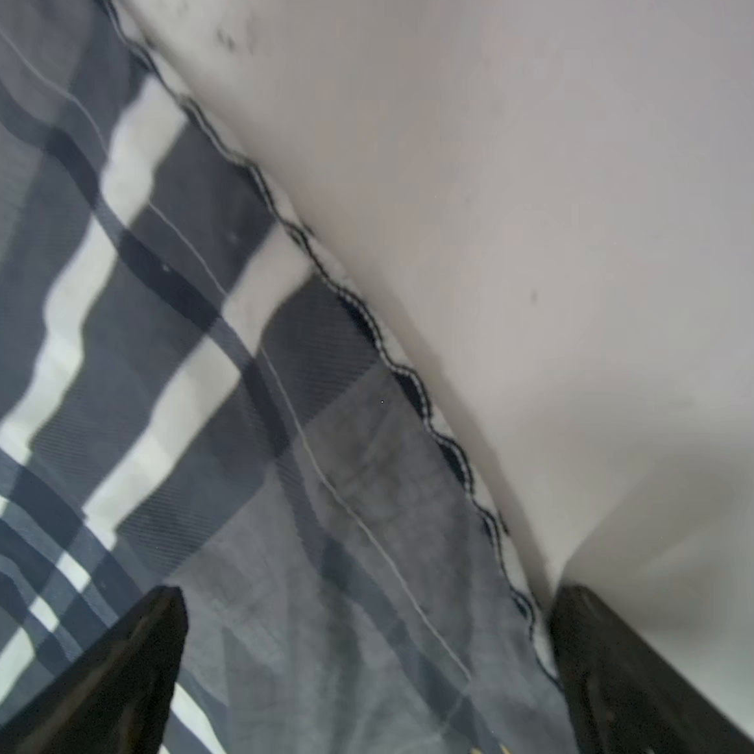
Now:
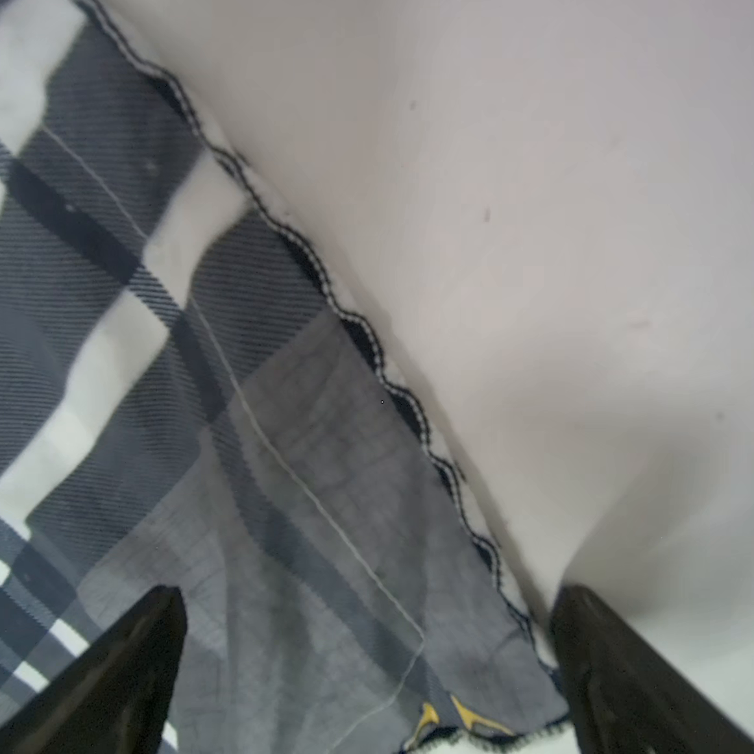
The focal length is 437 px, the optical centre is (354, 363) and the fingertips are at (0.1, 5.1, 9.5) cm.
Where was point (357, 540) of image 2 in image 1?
[405, 572]
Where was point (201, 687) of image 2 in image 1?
[256, 701]
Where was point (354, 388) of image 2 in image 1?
[404, 434]
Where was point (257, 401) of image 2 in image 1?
[317, 442]
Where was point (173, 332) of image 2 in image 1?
[245, 376]
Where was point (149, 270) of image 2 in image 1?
[227, 322]
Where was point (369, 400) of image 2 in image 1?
[417, 445]
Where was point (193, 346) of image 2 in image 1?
[261, 389]
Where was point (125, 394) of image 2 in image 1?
[201, 427]
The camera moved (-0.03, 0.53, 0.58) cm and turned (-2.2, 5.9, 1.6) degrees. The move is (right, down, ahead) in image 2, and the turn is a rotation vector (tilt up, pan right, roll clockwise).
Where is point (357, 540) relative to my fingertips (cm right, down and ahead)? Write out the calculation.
In image 1: (405, 572)
Lens distortion: small, but non-square pixels can throw off triangulation
Depth by eye ≈ 10.0 cm
Right of the camera ≈ 0.1 cm
Down from the camera ≈ 3.8 cm
Offset = (right, down, depth) - fingertips = (0.1, 3.8, 10.0) - (0.1, 5.1, 9.5) = (0.0, -1.3, 0.5) cm
If I closed now, would that point be between the fingertips? maybe
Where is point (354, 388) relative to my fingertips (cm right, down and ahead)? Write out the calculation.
In image 1: (404, 434)
Lens distortion: small, but non-square pixels can throw off triangulation
Depth by eye ≈ 9.0 cm
Right of the camera = (x - centre x) · depth / focal length = (354 - 354) · 9.0 / 437 = 0.0 cm
Down from the camera = (y - centre y) · depth / focal length = (388 - 363) · 9.0 / 437 = 0.5 cm
Offset = (right, down, depth) - fingertips = (0.0, 0.5, 9.0) - (0.1, 5.1, 9.5) = (-0.1, -4.6, -0.5) cm
If I closed now, would that point be between the fingertips? no
